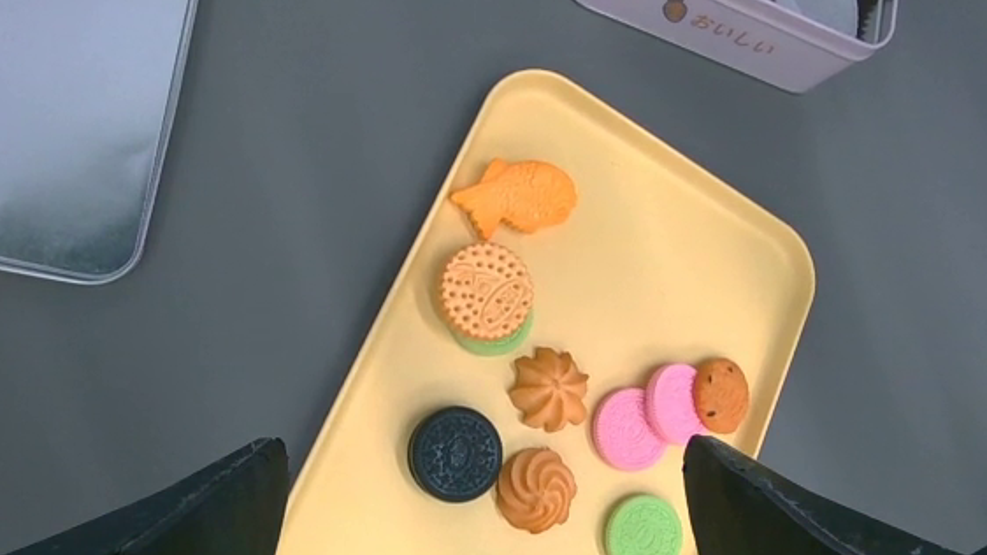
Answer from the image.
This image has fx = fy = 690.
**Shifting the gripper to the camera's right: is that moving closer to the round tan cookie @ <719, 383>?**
Yes.

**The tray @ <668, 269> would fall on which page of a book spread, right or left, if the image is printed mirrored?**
Left.

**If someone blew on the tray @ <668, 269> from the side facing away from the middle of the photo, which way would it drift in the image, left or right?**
Left.

